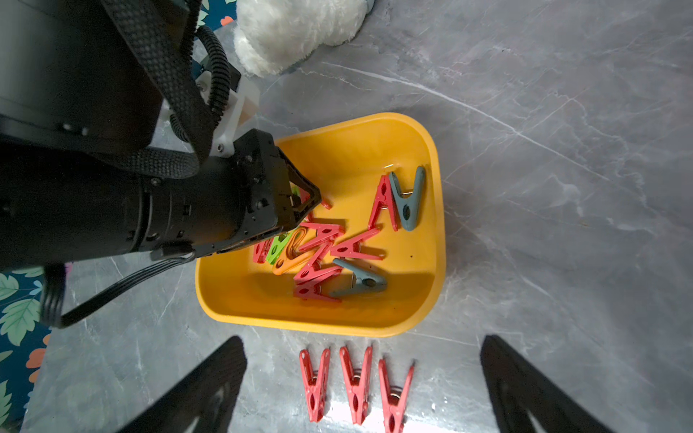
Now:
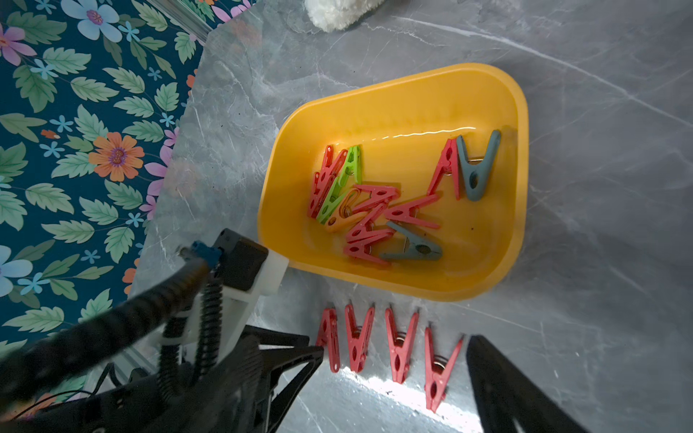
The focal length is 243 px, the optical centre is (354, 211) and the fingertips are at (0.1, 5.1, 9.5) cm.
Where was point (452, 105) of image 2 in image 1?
[381, 146]
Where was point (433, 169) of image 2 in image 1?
[371, 204]
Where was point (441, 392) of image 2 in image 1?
[399, 424]
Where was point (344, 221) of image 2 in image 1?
[293, 262]
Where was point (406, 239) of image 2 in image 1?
[353, 274]
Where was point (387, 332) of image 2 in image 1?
[343, 372]
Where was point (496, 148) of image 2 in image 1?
[422, 182]
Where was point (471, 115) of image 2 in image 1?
[399, 153]
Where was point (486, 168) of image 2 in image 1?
[416, 200]
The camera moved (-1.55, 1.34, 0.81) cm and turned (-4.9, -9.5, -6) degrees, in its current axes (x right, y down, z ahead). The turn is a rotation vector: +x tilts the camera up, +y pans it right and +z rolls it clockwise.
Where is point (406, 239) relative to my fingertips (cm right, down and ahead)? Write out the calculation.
In image 1: (353, 274)
Lens distortion: small
Without the rotation = (353, 274) rotated by (4.9, 9.5, 6) degrees = (388, 254)
Parallax in x = 388 − 406 = -18 px
Pixels from centre = 388 − 354 = 34 px
Depth = (focal length × move right − pixels from centre × move ahead) / parallax = (243 × (-1.55) − 34 × 0.81) / (-18) = (-376.65 − 27.54) / (-18) = -404.19 / (-18) = 22.5 cm
Right of the camera ≈ 4.8 cm
Down from the camera ≈ 2.3 cm
Offset = (right, down, depth) − fingertips = (4.8, 2.3, 22.5) − (0.1, 5.1, 9.5) = (4.7, -2.8, 13.0) cm
Between the fingers? no
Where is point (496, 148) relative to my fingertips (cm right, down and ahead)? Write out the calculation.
In image 1: (422, 182)
Lens distortion: small
Without the rotation = (422, 182) rotated by (4.9, 9.5, 6) degrees = (473, 168)
Parallax in x = 473 − 496 = -23 px
Pixels from centre = 473 − 354 = 119 px
Depth = (focal length × move right − pixels from centre × move ahead) / parallax = (243 × (-1.55) − 119 × 0.81) / (-23) = (-376.65 − 96.39) / (-23) = -473.04 / (-23) = 20.6 cm
Right of the camera ≈ 12.0 cm
Down from the camera ≈ -5.0 cm
Offset = (right, down, depth) − fingertips = (12.0, -5.0, 20.6) − (0.1, 5.1, 9.5) = (11.9, -10.1, 11.1) cm
Between the fingers? no
